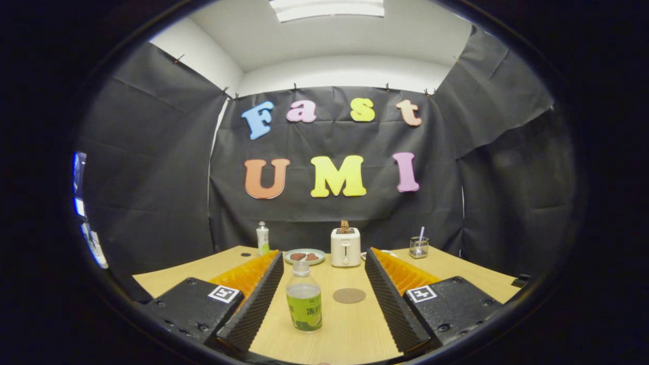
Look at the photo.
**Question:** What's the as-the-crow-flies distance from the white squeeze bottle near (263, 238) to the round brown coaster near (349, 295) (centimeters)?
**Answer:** 50.1

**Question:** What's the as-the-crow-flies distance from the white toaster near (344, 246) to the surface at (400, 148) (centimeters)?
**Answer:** 85.1

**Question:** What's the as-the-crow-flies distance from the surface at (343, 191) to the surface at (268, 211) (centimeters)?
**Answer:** 48.5

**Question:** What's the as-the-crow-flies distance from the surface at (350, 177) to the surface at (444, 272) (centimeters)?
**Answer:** 81.4

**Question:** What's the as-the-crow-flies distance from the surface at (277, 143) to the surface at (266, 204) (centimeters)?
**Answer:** 48.7

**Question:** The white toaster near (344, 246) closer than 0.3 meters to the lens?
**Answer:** nope

